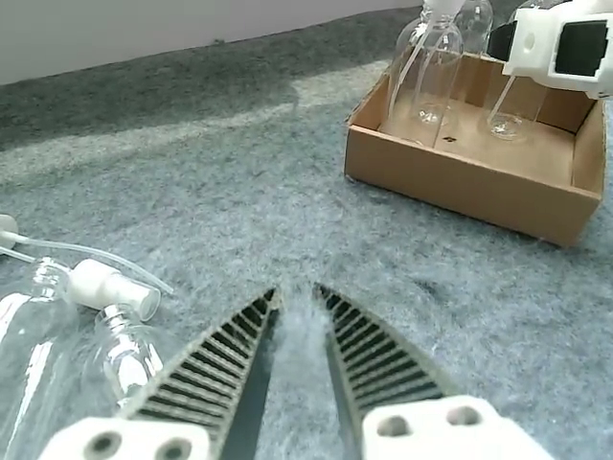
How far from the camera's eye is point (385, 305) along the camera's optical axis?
235mm

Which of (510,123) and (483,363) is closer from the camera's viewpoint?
(483,363)

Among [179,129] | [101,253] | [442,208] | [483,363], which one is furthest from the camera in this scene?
[179,129]

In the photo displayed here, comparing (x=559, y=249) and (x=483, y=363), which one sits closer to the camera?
(x=483, y=363)

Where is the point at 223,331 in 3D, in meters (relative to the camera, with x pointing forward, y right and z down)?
(0.109, -0.021, 0.026)

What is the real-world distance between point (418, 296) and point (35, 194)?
0.820 feet

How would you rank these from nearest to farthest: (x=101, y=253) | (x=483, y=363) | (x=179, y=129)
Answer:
(x=483, y=363) → (x=101, y=253) → (x=179, y=129)

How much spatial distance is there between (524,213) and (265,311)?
0.661 feet

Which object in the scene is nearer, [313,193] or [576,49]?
[576,49]

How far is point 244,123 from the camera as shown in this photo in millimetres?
351

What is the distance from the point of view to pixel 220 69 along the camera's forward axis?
0.407 metres

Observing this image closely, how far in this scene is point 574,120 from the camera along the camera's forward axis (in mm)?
347

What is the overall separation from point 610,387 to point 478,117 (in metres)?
0.233

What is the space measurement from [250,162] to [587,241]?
0.229m

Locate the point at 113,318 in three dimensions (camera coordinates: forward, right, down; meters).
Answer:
(0.197, -0.087, 0.041)

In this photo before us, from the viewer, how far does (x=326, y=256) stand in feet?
0.843

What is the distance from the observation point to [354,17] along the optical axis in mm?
497

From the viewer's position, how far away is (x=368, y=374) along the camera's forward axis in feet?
0.312

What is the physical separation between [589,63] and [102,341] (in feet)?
0.945

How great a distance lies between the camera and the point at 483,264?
25.7 cm

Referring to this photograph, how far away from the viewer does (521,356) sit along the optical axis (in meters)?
0.217

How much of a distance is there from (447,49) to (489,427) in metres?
0.240

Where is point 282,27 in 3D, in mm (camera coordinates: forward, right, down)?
(468, -26, -216)
